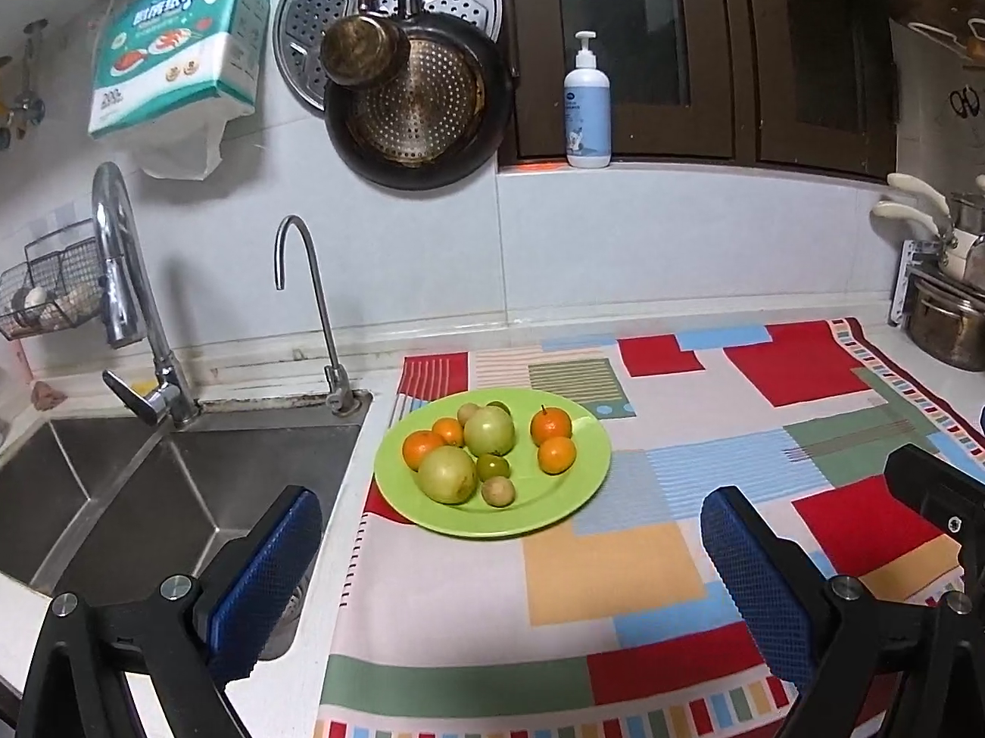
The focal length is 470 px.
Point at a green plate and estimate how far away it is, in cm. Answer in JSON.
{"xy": [543, 497], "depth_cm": 37.9}
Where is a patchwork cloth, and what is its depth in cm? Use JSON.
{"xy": [577, 668], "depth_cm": 24.1}
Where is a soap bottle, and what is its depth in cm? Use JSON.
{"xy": [585, 87], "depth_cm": 50.9}
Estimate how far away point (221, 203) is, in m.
0.529
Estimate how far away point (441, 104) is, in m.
0.467
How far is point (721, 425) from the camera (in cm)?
46.3
